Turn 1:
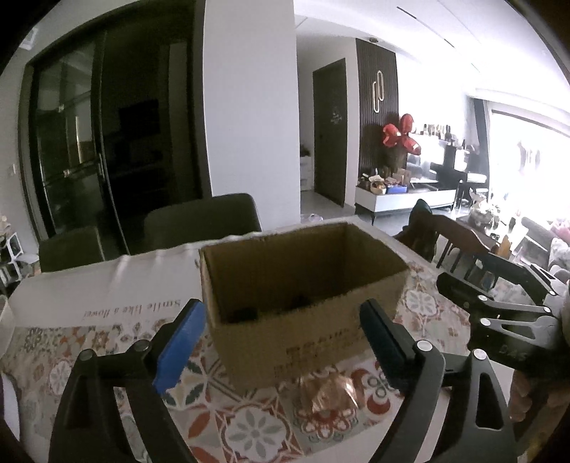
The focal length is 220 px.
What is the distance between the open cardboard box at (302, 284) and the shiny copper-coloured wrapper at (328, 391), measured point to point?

19.0 cm

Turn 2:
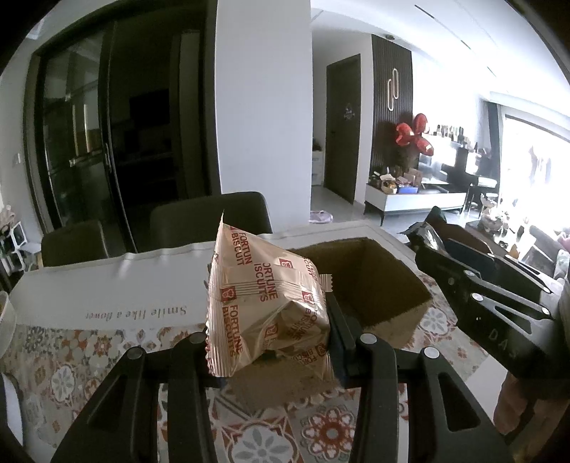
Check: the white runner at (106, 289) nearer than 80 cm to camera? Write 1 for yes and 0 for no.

1

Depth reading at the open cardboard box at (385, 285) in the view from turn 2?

28.7 cm

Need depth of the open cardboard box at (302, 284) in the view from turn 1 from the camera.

36.7 cm

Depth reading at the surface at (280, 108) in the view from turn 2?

113.7 cm

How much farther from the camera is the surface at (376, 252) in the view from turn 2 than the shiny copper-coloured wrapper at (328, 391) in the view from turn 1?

9.0 cm

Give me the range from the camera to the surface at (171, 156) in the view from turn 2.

125.2 cm

